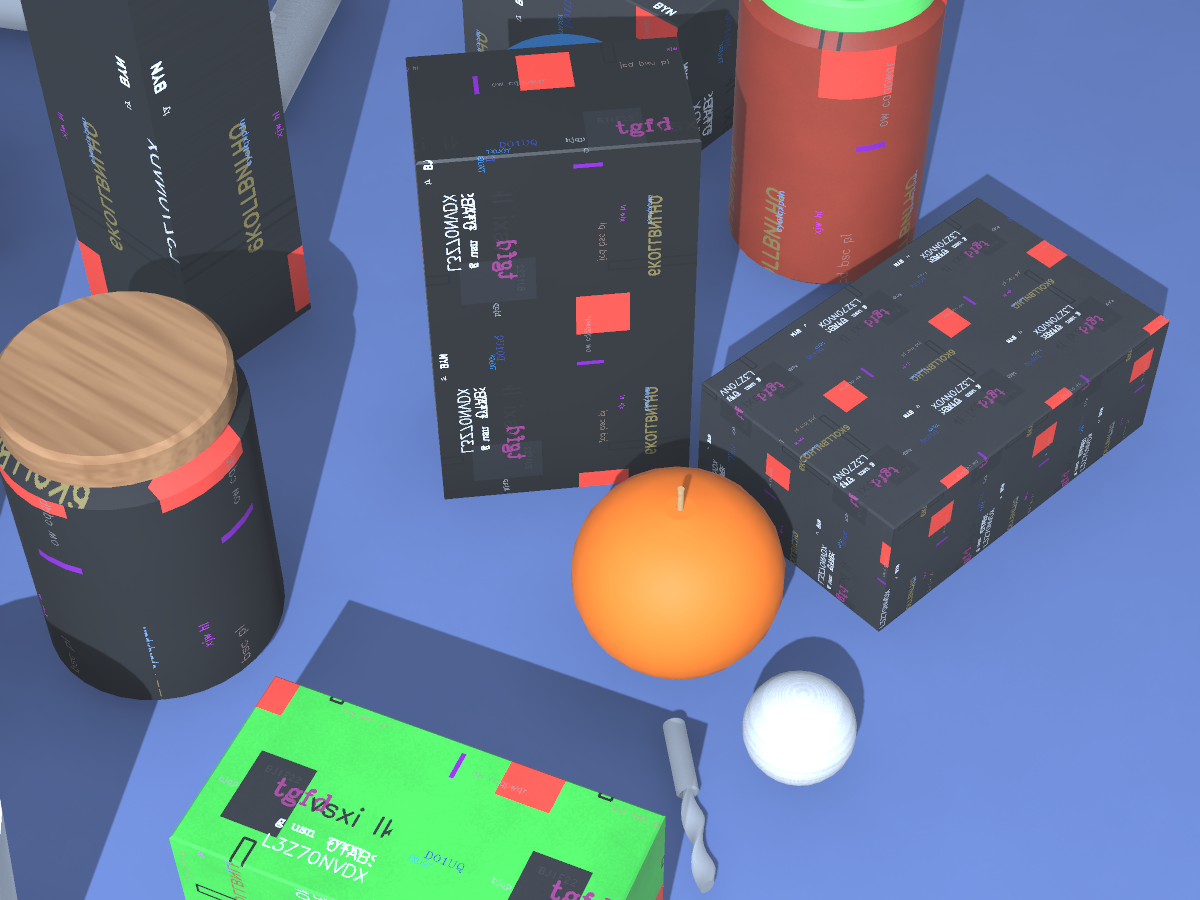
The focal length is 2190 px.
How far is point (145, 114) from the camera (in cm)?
80.3
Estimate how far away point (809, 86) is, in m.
0.86
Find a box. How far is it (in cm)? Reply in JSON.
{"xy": [930, 406], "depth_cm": 81.3}
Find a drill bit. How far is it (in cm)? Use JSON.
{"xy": [689, 803], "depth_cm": 76.0}
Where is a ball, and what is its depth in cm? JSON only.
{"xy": [799, 728], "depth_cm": 74.5}
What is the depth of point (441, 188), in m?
0.74
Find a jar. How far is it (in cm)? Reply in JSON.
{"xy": [140, 494], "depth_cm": 71.4}
